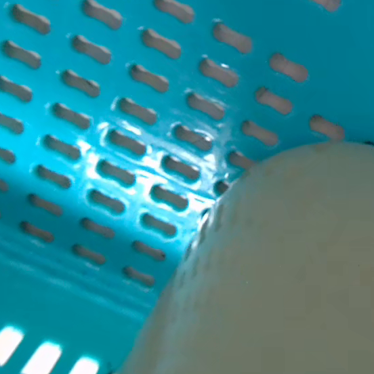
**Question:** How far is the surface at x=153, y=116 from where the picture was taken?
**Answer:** 13.1 cm

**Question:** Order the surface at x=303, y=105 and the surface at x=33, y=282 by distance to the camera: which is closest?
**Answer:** The surface at x=303, y=105

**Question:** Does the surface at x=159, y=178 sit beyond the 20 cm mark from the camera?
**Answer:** Nope

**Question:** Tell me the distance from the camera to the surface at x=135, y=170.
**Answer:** 13.5 cm

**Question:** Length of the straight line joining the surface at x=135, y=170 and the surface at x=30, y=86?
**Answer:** 3.3 cm

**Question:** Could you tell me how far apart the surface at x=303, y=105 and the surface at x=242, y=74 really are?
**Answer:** 1.7 cm

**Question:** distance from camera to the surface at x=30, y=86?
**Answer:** 13.5 cm

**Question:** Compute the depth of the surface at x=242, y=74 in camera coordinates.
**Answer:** 11.7 cm

